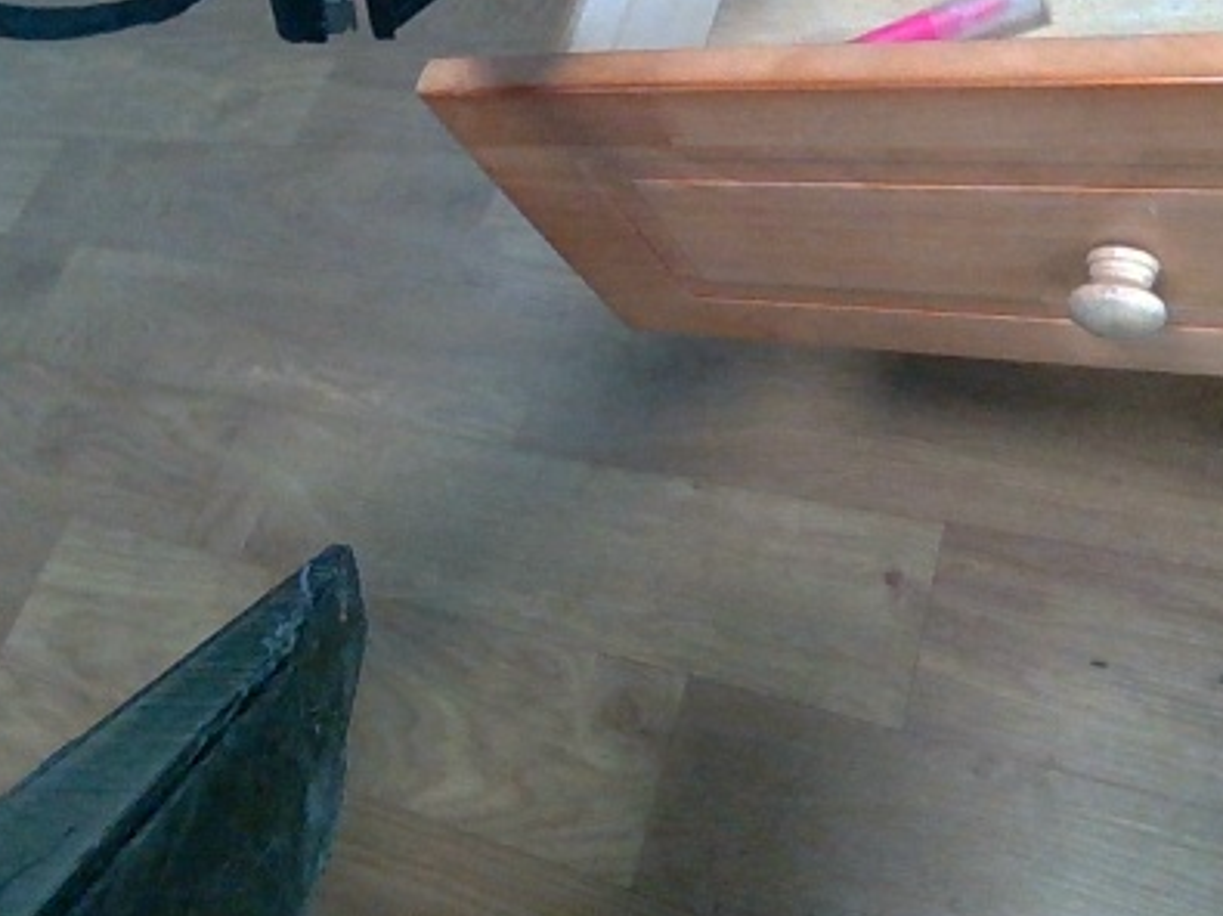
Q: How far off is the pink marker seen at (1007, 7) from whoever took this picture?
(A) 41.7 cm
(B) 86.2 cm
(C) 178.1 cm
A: (A)
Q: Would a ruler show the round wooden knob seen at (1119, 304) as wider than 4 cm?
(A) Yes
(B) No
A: (B)
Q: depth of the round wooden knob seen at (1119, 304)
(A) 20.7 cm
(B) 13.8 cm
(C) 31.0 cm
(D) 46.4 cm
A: (C)
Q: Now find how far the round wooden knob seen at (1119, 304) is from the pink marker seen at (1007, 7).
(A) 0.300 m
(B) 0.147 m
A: (B)
